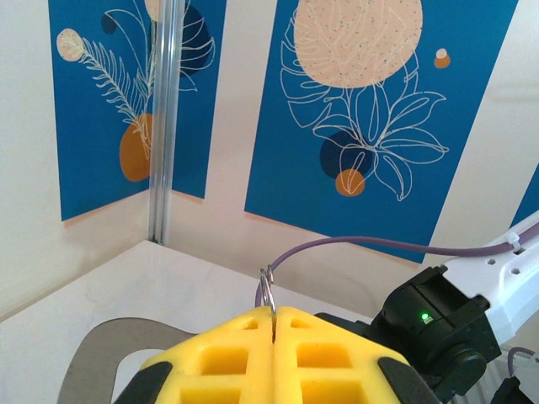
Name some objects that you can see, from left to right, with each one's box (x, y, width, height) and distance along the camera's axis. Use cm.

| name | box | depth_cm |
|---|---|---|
| blue floral poster | [49, 0, 177, 220] | 60.7 |
| gray curved flat object | [57, 318, 139, 86] | 46.8 |
| metal pole | [148, 0, 37, 245] | 72.0 |
| blue floral poster | [245, 0, 272, 245] | 65.7 |

